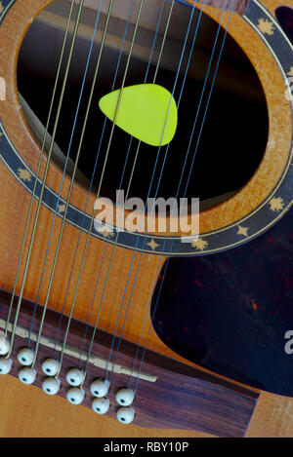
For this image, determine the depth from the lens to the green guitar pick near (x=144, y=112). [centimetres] 33.7 cm.
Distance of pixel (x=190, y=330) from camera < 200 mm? No.
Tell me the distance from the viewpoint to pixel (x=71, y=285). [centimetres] 36.6 cm.
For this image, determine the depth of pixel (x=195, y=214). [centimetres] 34.5 cm.
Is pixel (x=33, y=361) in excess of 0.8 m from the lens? No.
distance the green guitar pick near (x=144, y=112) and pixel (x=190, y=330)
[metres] 0.092 m.
